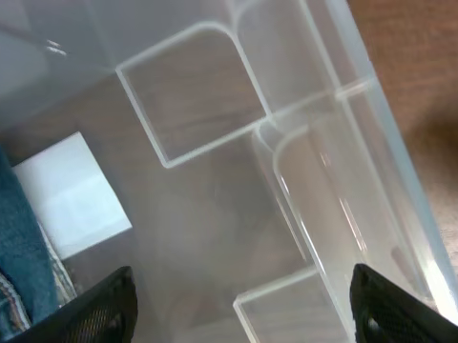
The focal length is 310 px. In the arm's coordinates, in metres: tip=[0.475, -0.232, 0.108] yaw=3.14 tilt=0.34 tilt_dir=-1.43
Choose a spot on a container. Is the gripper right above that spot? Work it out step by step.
Container: pixel (217, 93)
Going straight down, the gripper lands at: (253, 201)
Gap right in the image ≈ -0.025 m
Gap up in the image ≈ 0.071 m
Image right, in the arm's axes = (cos(yaw), sin(yaw)) = (cos(3.14), sin(3.14)) = (-1.000, 0.002)
Image up, in the arm's axes = (-sin(yaw), cos(yaw)) = (-0.002, -1.000)
Move = gap right × image right + gap up × image up = -0.025 × (-1.000, 0.002) + 0.071 × (-0.002, -1.000) = (0.025, -0.071) m
Target = tip + move = (0.475, -0.232) + (0.025, -0.071) = (0.500, -0.303) m
Length of the move = √(0.025² + (-0.071)²) = 0.075 m
Lined up (within 0.02 m)? 0.075 ≥ 0.02, so no
